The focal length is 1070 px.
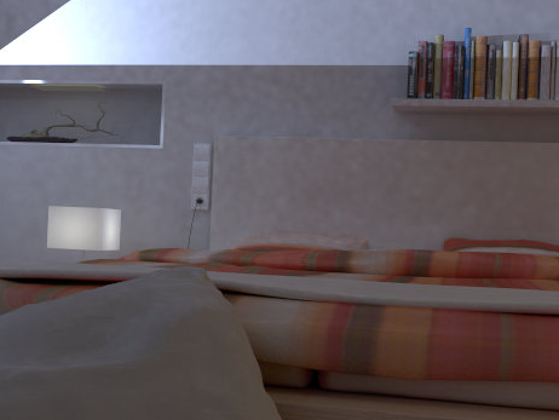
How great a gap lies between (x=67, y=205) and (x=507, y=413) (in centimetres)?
346

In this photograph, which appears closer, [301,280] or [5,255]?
[301,280]

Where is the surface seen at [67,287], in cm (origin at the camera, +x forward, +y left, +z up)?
(182, 36, -13)

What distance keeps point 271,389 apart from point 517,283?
128 cm

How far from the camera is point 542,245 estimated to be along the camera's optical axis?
427cm

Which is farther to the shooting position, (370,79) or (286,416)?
(370,79)

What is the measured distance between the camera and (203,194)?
183 inches

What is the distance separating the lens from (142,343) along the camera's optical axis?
1419 millimetres

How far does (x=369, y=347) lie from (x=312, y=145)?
9.62ft

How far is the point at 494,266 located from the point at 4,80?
2528 mm

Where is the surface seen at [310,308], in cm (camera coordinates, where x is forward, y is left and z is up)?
(171, -5, -15)

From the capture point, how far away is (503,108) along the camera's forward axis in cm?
431

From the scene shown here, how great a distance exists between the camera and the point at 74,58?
15.7ft

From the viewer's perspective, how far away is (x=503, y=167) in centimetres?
438

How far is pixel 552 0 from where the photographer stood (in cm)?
447

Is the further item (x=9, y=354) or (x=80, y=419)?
(x=9, y=354)

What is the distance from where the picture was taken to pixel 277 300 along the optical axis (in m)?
1.76

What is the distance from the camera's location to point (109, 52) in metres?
4.76

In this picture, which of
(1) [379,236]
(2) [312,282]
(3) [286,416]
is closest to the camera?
(3) [286,416]

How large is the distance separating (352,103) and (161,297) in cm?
313

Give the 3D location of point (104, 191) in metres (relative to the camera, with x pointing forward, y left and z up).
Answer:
(4.74, 0.78, 0.08)

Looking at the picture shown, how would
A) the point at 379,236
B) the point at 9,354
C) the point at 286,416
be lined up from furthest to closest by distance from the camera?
1. the point at 379,236
2. the point at 286,416
3. the point at 9,354

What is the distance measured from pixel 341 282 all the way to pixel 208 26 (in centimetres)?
281
